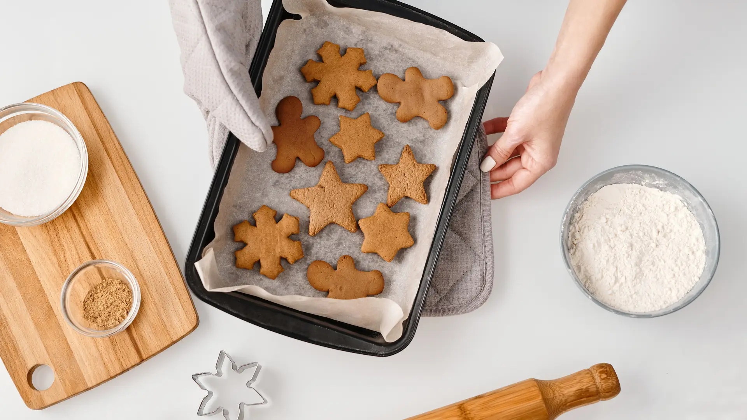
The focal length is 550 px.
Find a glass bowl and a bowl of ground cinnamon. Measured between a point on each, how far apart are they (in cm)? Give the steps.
Glass bowl: pixel (662, 184), depth ≈ 57.7 cm
Bowl of ground cinnamon: pixel (100, 298), depth ≈ 55.7 cm
Difference across the image ≈ 59.0 cm
Depth difference = 57.7 − 55.7 = 2.0 cm
Total distance = √(difference across the image² + depth difference²) = √(59.0² + 2.0²) = 59.0 cm
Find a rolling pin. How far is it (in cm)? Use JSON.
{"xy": [535, 398], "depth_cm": 50.3}
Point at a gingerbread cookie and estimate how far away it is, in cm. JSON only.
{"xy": [344, 279], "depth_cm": 55.0}
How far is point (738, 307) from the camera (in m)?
0.596
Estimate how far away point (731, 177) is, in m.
0.613
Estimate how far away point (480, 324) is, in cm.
59.1
